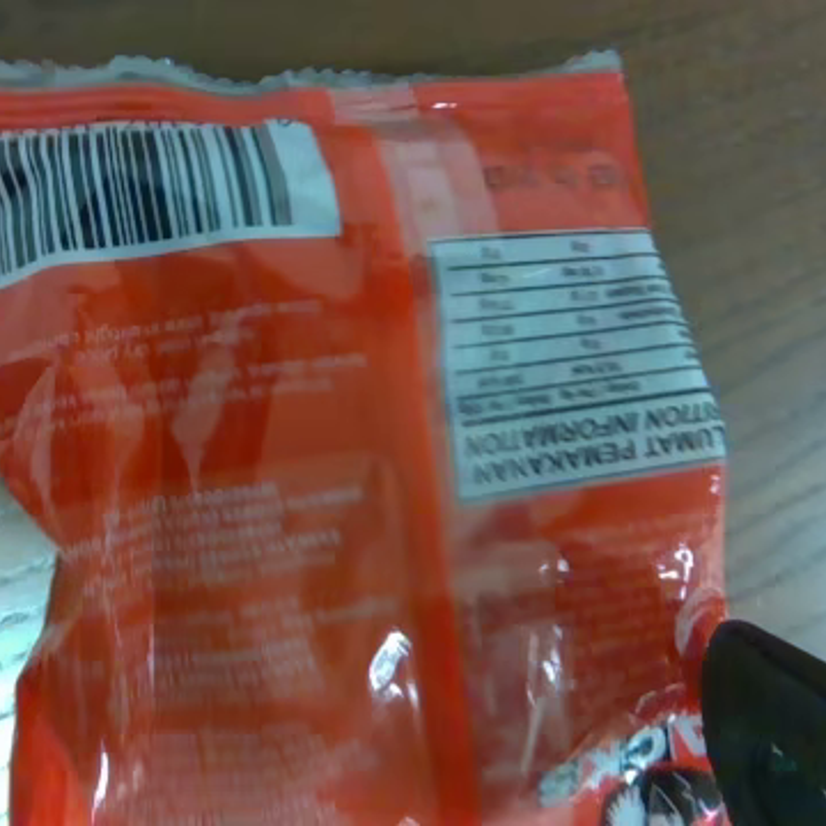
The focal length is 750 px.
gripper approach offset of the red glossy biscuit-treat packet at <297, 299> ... 0.010 m
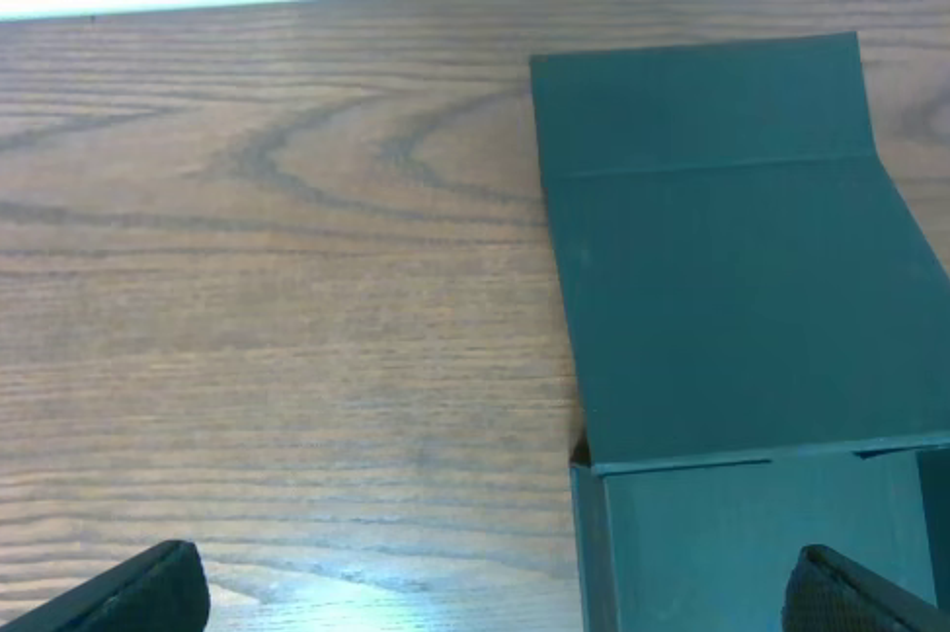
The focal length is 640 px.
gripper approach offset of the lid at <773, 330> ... 0.208 m
